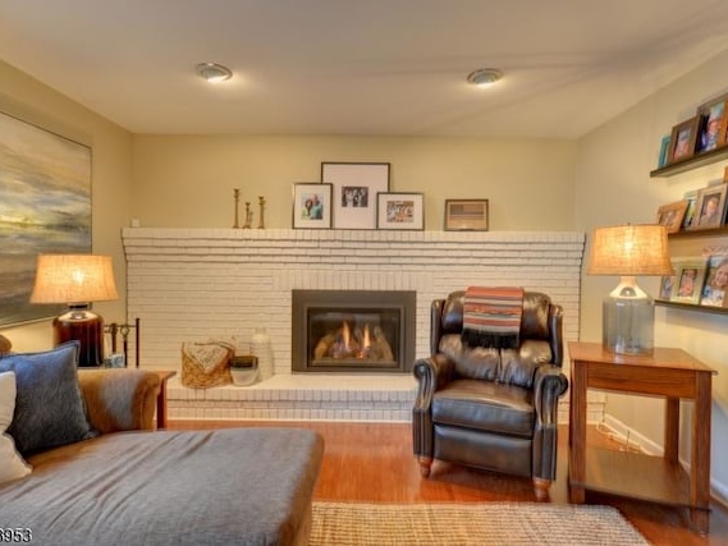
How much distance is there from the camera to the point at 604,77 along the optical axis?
7.56 feet

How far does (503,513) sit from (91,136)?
3.54 meters

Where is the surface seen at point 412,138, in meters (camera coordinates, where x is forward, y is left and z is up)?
(3.41, -0.41, 1.14)

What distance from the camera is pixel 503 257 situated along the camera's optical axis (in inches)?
131

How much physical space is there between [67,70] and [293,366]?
2495 mm

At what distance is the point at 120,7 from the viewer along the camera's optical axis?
1749 millimetres

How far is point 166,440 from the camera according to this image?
160 cm

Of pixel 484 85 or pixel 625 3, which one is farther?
pixel 484 85

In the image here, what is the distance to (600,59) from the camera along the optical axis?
2107 millimetres

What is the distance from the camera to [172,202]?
11.5ft

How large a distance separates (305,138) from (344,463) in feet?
8.28

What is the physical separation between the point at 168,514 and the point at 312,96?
2.36 meters

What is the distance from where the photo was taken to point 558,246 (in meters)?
3.28

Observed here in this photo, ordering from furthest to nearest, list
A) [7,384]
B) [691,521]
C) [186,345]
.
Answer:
1. [186,345]
2. [691,521]
3. [7,384]

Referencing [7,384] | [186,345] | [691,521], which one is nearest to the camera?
[7,384]

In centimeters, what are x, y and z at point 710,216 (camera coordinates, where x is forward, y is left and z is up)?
(199, -174, 28)

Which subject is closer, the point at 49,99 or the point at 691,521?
the point at 691,521

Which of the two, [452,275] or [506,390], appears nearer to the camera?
[506,390]

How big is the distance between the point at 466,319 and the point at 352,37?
67.9 inches

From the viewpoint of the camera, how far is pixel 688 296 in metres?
2.13

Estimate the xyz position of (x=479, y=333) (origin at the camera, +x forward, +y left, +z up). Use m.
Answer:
(2.53, -0.73, -0.38)

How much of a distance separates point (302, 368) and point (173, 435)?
182 cm

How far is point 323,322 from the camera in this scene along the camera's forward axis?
3508 millimetres
